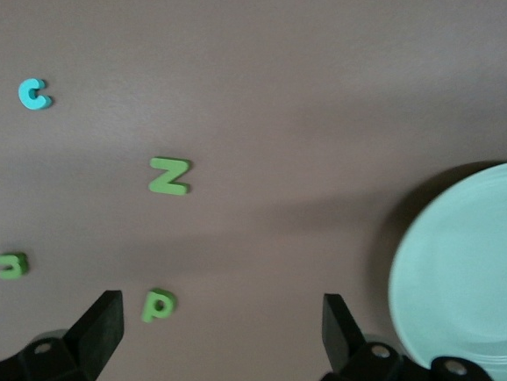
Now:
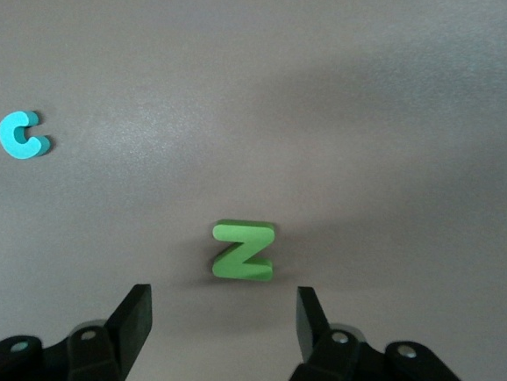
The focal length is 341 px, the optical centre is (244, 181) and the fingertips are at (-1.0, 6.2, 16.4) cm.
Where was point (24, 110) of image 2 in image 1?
[36, 78]
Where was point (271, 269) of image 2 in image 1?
[184, 187]
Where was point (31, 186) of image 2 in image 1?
[36, 128]
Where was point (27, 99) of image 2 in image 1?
[38, 71]
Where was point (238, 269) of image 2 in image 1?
[164, 186]
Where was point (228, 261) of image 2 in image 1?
[158, 181]
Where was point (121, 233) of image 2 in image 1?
[93, 162]
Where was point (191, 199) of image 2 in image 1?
[139, 141]
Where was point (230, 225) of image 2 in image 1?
[161, 158]
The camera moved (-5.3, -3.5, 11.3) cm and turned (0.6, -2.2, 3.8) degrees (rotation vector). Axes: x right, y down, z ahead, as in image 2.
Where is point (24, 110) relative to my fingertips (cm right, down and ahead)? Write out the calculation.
Same point in image 1: (36, 78)
Lens distortion: small, but the shift is too small to rely on once the turn is undone
Estimated depth ≈ 18.3 cm
Right of the camera = (x - centre x) * depth / focal length = (24 - 244) * 18.3 / 341 = -11.8 cm
Down from the camera = (y - centre y) * depth / focal length = (110 - 181) * 18.3 / 341 = -3.8 cm
From the fingertips = (right, down, depth) - fingertips = (-11.8, -3.8, 18.3) - (-1.0, 6.2, 16.4) = (-10.8, -10.0, 1.9) cm
Between the fingers? no
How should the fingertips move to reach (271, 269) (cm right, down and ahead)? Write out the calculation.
Same point in image 1: (184, 187)
Lens distortion: small
With the camera's turn undone = (184, 187) rotated by (-0.6, 2.2, -3.8) degrees = (198, 194)
Parallax in y = 194 - 269 = -75 px
Pixels from centre = 194 - 181 = 13 px
Depth = (focal length * move down - pixels from centre * move ahead) / parallax = (341 * (-3.5) - 13 * 11.3) / (-75) = (-1193.5 - 146.9) / (-75) = -1340.4 / (-75) = 17.9 cm
Right of the camera = (x - centre x) * depth / focal length = (271 - 244) * 17.9 / 341 = 1.4 cm
Down from the camera = (y - centre y) * depth / focal length = (269 - 181) * 17.9 / 341 = 4.6 cm
From the fingertips = (right, down, depth) - fingertips = (1.4, 4.6, 17.9) - (-1.0, 6.2, 16.4) = (2.4, -1.6, 1.5) cm
Between the fingers? no
